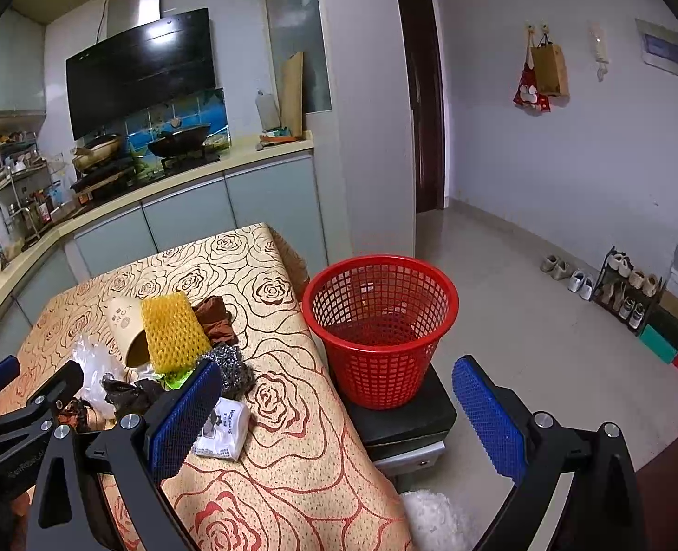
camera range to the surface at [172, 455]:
6 cm.
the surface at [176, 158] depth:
112 cm.
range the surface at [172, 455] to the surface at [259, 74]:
178 cm.
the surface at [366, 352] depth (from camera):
30 cm.
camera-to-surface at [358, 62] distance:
77 cm.
